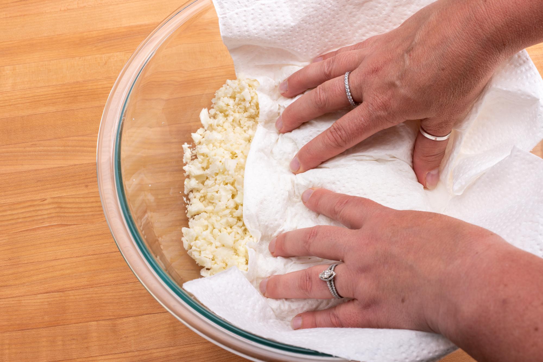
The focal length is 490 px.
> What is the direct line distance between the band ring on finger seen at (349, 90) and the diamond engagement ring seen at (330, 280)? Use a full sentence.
Taking depth into account, the band ring on finger seen at (349, 90) and the diamond engagement ring seen at (330, 280) are 130 millimeters apart.
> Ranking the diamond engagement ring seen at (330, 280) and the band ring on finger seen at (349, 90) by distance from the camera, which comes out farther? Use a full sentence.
Of the pair the diamond engagement ring seen at (330, 280) and the band ring on finger seen at (349, 90), the one farther out is the band ring on finger.
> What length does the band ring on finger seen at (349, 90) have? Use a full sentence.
The physical length of the band ring on finger seen at (349, 90) comes to roughly 23 millimeters.
